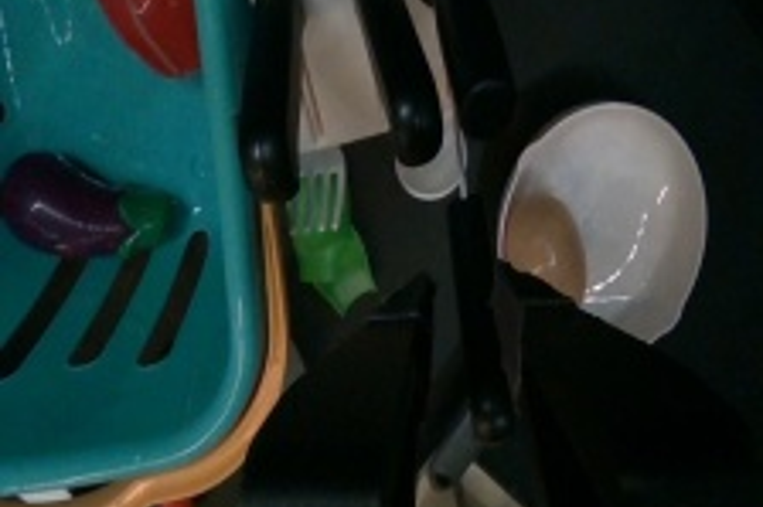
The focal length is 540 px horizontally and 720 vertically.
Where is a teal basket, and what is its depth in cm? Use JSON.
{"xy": [114, 369], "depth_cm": 22.0}
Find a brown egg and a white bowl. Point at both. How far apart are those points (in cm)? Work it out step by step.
Brown egg: at (543, 243), depth ~ 27.7 cm
White bowl: at (628, 182), depth ~ 29.5 cm
Gap in the image plane ~ 5.6 cm
Depth gap = 29.5 - 27.7 = 1.8 cm
Distance = sqrt(gap in the image plane**2 + depth gap**2) = sqrt(5.6**2 + 1.8**2) = 5.9 cm
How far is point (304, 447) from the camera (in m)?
0.075
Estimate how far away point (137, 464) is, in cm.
18.8
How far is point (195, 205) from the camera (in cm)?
28.7
